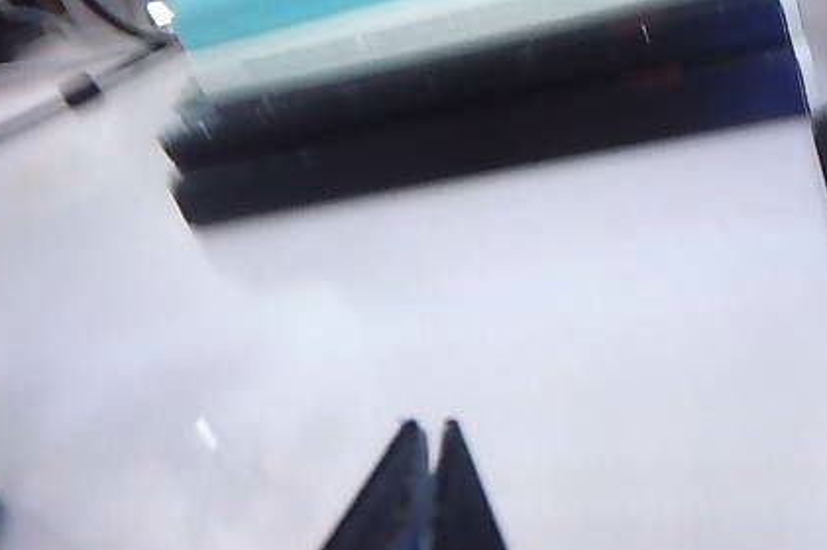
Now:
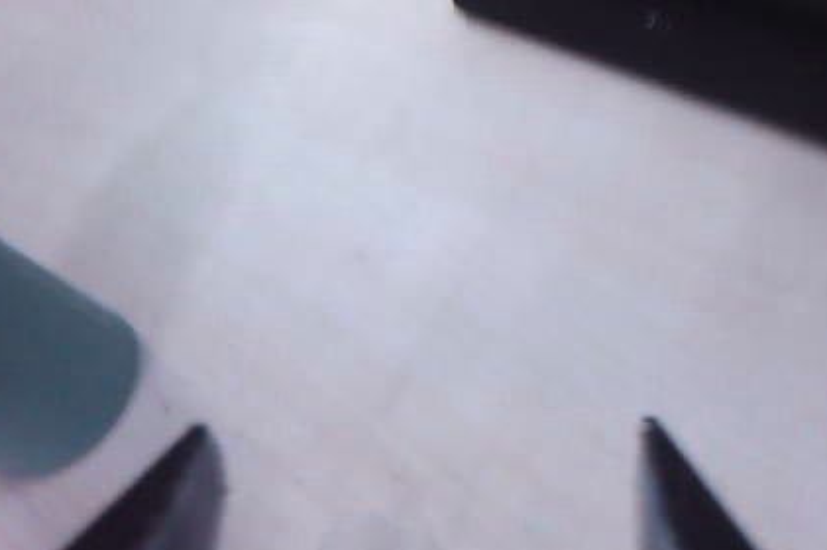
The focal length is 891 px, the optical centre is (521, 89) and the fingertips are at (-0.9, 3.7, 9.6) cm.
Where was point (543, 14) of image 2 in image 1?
[245, 196]
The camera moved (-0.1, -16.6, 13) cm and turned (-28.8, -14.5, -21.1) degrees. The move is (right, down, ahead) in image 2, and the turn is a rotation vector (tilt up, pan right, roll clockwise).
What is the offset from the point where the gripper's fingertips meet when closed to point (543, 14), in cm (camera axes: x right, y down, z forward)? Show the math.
Same point in image 1: (245, 196)
Lens distortion: small
With the camera's turn undone = (245, 196) rotated by (28.8, 14.5, 21.1) degrees = (530, -329)
Shift in y = -329 - 14 = -343 px
Pixels from centre = -329 - 89 = -418 px
Depth = (focal length × move down - pixels from centre × move ahead) / shift = (891 × (-16.6) - (-418) × 13) / (-343) = (-14790.6 - (-5434)) / (-343) = -9356.6 / (-343) = 27.3 cm
Right of the camera = (x - centre x) × depth / focal length = (543 - 521) × 27.3 / 891 = 0.7 cm
Down from the camera = (y - centre y) × depth / focal length = (14 - 89) × 27.3 / 891 = -2.3 cm
Offset = (right, down, depth) - fingertips = (0.7, -2.3, 27.3) - (-0.9, 3.7, 9.6) = (1.6, -6.0, 17.7) cm
Between the fingers? no
